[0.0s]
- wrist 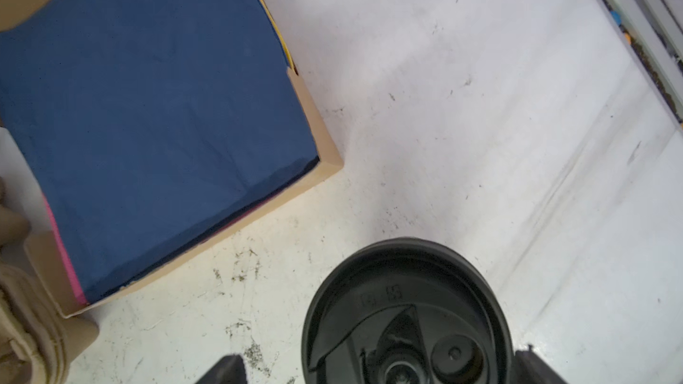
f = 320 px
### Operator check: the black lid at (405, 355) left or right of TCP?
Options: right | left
right

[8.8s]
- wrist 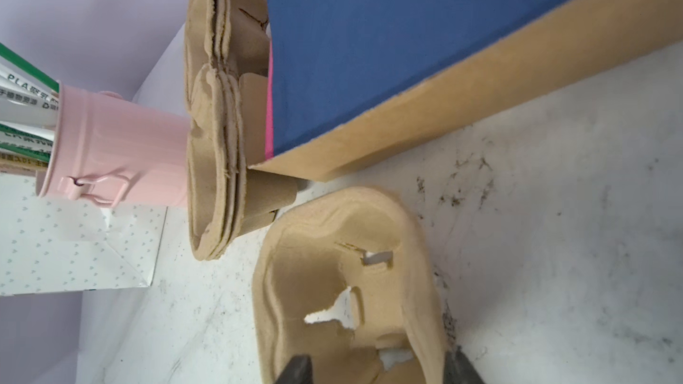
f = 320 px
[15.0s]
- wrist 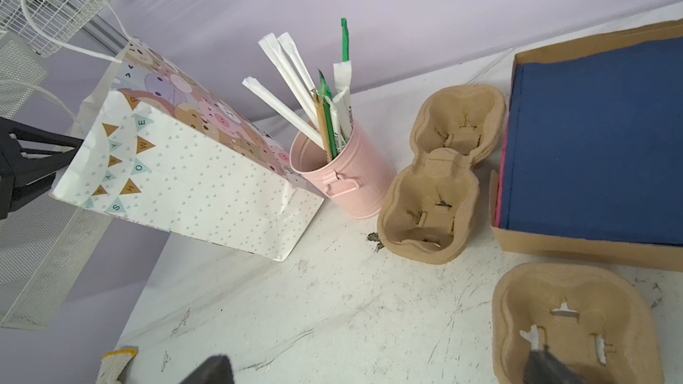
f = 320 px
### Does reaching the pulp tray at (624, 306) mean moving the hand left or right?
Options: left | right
right

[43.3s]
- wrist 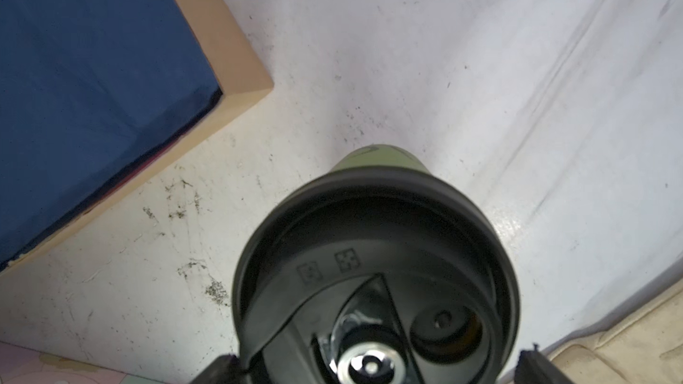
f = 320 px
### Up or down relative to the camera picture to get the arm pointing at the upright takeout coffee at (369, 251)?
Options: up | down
up

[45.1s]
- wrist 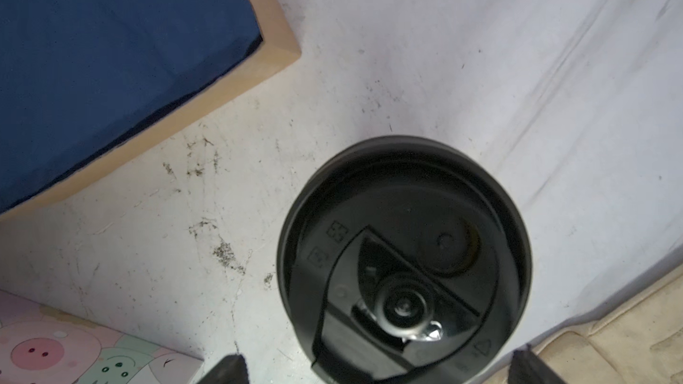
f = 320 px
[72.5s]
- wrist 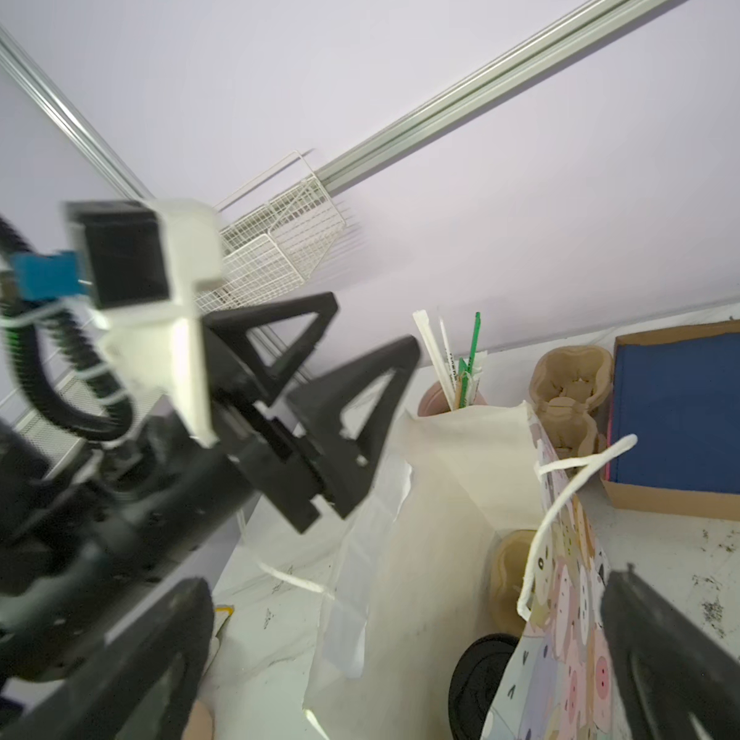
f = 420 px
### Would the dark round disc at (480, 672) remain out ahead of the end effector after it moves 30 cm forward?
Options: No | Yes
No

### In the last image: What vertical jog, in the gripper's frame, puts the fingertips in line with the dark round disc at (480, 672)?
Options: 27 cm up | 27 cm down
27 cm down

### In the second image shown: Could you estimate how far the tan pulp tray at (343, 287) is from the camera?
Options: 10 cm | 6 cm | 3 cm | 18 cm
18 cm

